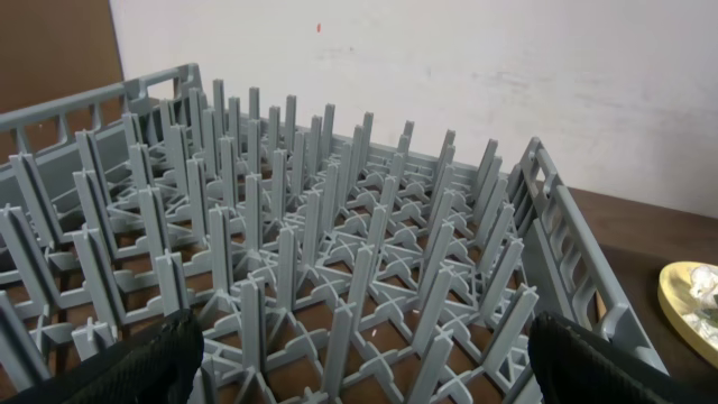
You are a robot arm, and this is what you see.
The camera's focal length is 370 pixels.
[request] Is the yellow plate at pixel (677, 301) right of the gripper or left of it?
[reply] right
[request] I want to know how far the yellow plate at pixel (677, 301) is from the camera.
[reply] About 0.36 metres from the camera.
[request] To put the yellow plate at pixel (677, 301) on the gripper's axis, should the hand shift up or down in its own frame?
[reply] The gripper should go down.
